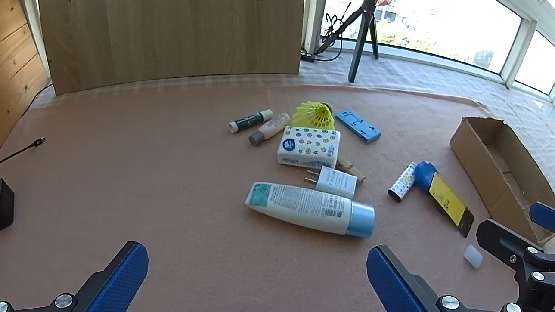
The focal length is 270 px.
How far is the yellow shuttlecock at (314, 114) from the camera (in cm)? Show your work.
True size ≈ 5.8 cm
Opposite edges: (293, 112), (333, 117)
Apparent size = sqrt((333 - 293)^2 + (117 - 112)^2) = 40 px
Depth = focal length * true size / apparent size = 270 * 5.8 / 40 = 39.1 cm
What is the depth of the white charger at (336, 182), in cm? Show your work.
True size ≈ 5.1 cm
Opposite edges: (315, 176), (355, 189)
Apparent size = sqrt((355 - 315)^2 + (189 - 176)^2) = 42 px
Depth = focal length * true size / apparent size = 270 * 5.1 / 42 = 32.8 cm
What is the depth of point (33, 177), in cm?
30.9
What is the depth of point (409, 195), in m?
0.32
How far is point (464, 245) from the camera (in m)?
0.27
